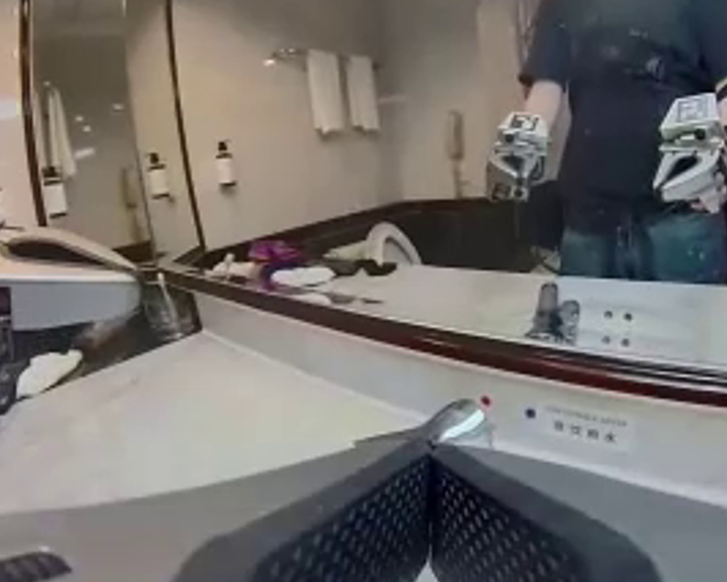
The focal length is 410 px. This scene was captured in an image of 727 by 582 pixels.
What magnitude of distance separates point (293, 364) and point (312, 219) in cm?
120.3

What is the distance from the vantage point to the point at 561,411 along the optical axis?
0.373m

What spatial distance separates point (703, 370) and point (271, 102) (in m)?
1.680

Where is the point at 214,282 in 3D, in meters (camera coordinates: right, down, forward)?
(-0.306, -0.013, 0.849)

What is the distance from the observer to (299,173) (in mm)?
1724

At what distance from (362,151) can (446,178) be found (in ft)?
1.444

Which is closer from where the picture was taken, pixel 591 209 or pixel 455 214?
pixel 591 209

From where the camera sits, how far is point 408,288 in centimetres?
107.8

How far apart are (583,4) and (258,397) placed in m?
1.001

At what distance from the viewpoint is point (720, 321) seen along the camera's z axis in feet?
1.797

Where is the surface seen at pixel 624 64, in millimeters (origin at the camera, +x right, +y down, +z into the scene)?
(529, -462, 662)

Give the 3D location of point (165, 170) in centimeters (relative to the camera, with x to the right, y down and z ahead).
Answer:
(-71.3, -40.6, 139.4)

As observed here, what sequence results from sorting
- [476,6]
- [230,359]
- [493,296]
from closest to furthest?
1. [230,359]
2. [493,296]
3. [476,6]

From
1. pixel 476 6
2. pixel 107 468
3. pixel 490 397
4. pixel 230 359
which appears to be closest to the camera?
pixel 490 397

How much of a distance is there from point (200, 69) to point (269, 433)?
1367mm

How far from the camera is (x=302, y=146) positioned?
170.3cm

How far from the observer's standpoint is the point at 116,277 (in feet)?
0.751

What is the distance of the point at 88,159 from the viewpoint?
4.162ft

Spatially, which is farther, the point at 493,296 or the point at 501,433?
the point at 493,296

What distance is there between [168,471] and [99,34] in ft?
4.762

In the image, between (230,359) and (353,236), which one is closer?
(230,359)

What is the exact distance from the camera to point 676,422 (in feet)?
0.960

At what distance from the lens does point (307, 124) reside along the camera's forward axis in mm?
1699
